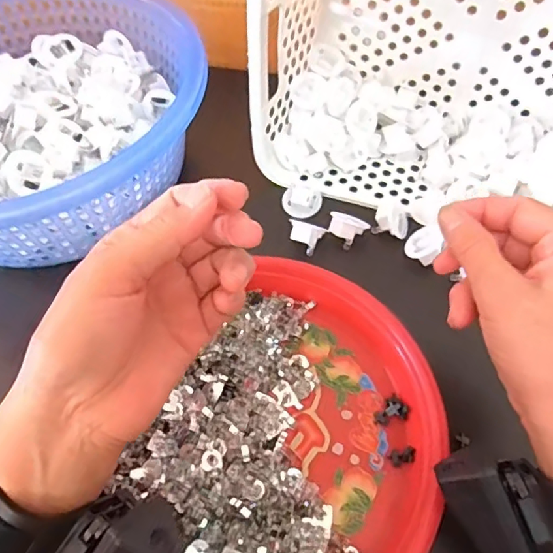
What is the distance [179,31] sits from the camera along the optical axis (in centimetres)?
38.5

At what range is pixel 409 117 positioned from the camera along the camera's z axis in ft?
1.500

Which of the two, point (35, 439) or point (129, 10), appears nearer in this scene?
point (35, 439)

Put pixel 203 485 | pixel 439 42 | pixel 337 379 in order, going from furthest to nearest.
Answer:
pixel 439 42 > pixel 337 379 > pixel 203 485

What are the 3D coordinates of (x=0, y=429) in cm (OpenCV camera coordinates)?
(-11.5, 6.4, 21.6)

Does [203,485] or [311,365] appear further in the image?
[311,365]

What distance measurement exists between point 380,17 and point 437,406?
32.1 cm

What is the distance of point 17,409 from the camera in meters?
0.212

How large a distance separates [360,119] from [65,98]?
0.252m

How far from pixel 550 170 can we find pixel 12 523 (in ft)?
1.384

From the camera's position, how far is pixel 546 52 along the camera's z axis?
40.2 centimetres

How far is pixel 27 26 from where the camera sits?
472mm

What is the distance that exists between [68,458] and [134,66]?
354mm

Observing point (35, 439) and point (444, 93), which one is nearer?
point (35, 439)

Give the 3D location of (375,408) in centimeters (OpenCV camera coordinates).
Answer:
(6.6, 8.7, 33.5)

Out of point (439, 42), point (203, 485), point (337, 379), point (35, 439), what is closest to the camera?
point (35, 439)

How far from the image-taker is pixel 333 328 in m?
0.371

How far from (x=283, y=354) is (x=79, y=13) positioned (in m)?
0.364

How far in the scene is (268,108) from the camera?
0.414 m

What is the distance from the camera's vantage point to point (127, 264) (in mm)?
213

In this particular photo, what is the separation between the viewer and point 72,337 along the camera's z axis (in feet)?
0.670

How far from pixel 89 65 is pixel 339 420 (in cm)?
36.9

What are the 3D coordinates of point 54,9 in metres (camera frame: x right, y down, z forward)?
(-0.200, -0.241, 0.465)
